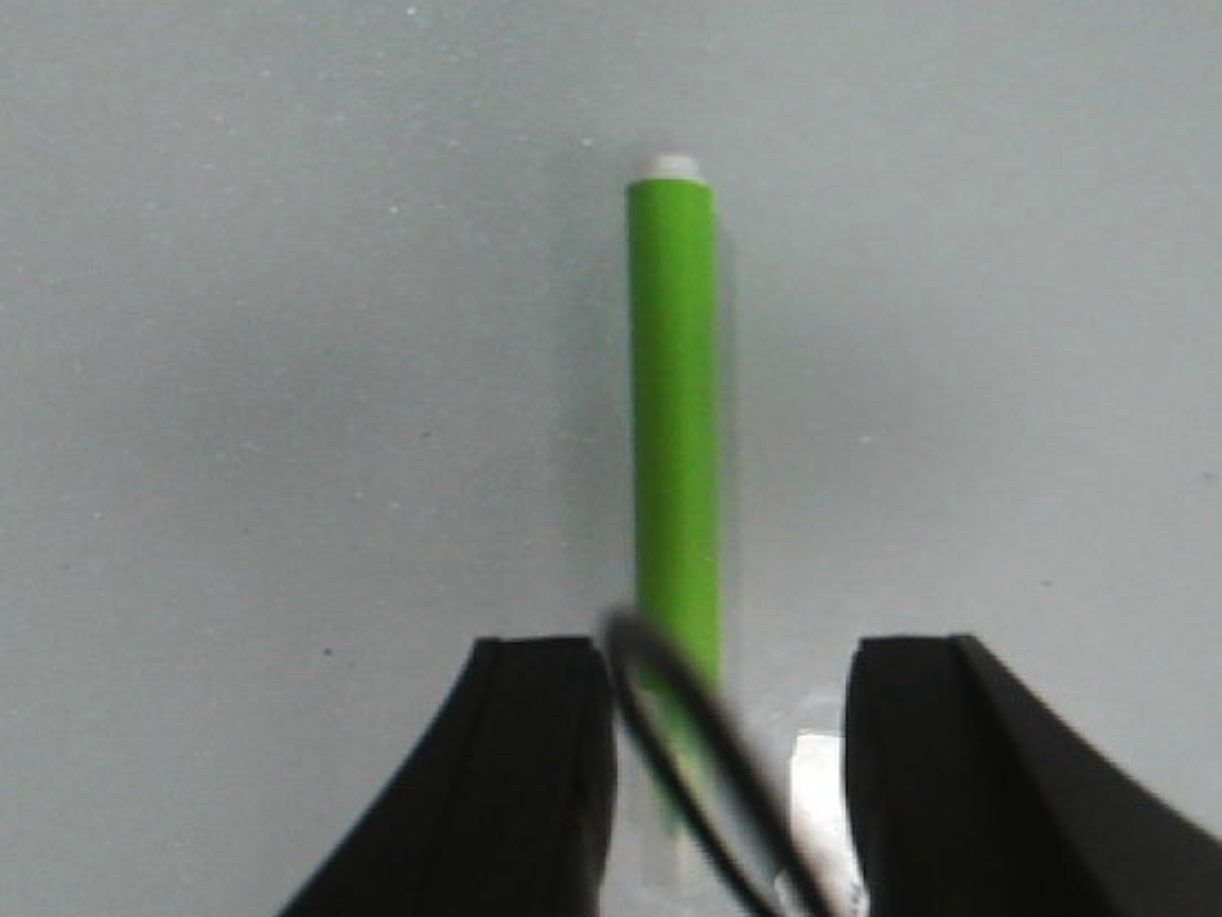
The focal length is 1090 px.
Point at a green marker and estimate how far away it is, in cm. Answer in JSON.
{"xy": [671, 200], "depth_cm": 19.9}
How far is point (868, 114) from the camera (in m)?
0.21
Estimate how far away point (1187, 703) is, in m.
0.21
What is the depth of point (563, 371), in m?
0.21
